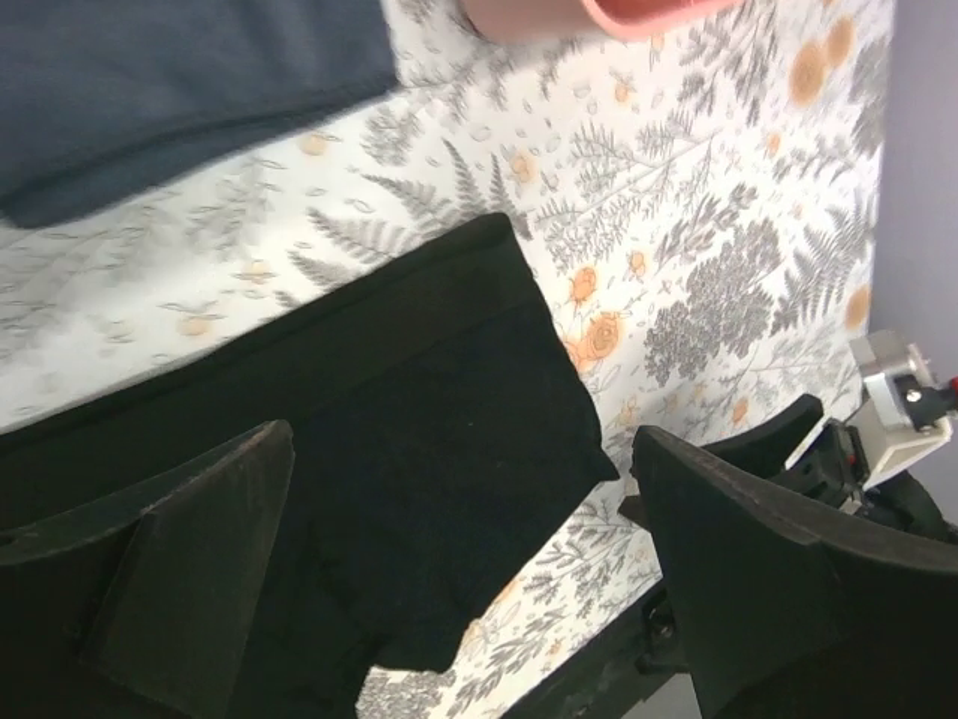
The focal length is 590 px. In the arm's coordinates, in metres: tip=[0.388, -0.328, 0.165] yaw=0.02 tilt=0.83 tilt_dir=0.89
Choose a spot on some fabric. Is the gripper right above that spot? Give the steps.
Fabric: at (127, 93)
Going straight down, the gripper lands at: (289, 336)
Error right in the image ≈ -0.052 m
Error up in the image ≈ 0.091 m
Image right, in the arm's axes = (cos(yaw), sin(yaw)) = (cos(0.02), sin(0.02)) = (1.000, 0.020)
Image up, in the arm's axes = (-sin(yaw), cos(yaw)) = (-0.020, 1.000)
Move = error right × image right + error up × image up = -0.052 × (1.000, 0.020) + 0.091 × (-0.020, 1.000) = (-0.054, 0.090) m
Goal = tip + move = (0.388, -0.328) + (-0.054, 0.090) = (0.334, -0.238) m
Distance to move = √((-0.054)² + 0.090²) = 0.105 m
Lined up (within 0.02 m)? 0.105 ≥ 0.02, so no
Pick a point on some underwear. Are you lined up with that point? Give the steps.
Underwear: at (434, 400)
Going straight down, the gripper lands at: (289, 336)
Error right in the image ≈ 0.072 m
Error up in the image ≈ -0.042 m
Image right, in the arm's axes = (cos(yaw), sin(yaw)) = (cos(0.02), sin(0.02)) = (1.000, 0.020)
Image up, in the arm's axes = (-sin(yaw), cos(yaw)) = (-0.020, 1.000)
Move = error right × image right + error up × image up = 0.072 × (1.000, 0.020) + (-0.042) × (-0.020, 1.000) = (0.073, -0.041) m
Goal = tip + move = (0.388, -0.328) + (0.073, -0.041) = (0.461, -0.369) m
Distance to move = √(0.073² + (-0.041)²) = 0.084 m
Lined up (within 0.02 m)? 0.084 ≥ 0.02, so no
